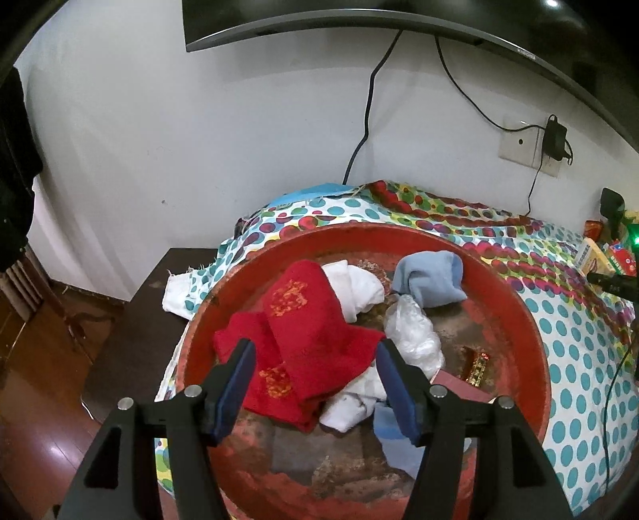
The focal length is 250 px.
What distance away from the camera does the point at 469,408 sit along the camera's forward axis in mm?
64

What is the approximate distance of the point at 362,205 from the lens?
354 millimetres

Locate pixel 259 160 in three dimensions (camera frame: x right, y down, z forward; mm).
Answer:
(-106, -220, 423)

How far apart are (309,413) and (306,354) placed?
0.047 meters

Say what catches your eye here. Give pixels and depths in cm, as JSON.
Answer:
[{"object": "crumpled plastic bag", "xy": [413, 336], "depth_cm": 18.1}, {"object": "white sock", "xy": [355, 288], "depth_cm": 21.6}, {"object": "blue sock", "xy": [429, 275], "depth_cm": 20.7}, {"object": "red basin", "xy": [515, 320], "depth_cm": 18.8}]

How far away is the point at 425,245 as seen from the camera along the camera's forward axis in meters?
0.273

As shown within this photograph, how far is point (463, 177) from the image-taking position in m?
0.367

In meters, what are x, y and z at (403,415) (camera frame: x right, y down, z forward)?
(0.031, 0.049, 0.072)

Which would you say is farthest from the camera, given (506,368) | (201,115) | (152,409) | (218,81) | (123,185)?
(123,185)

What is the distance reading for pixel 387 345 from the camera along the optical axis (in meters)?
0.105

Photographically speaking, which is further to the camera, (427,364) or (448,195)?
(448,195)

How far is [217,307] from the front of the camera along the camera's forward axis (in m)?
0.218

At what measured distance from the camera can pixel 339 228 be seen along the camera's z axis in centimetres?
28.7

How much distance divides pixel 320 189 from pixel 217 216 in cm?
27.9

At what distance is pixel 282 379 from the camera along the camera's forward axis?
0.156 meters

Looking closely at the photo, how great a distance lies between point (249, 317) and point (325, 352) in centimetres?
7.9

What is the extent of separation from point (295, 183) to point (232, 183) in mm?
138
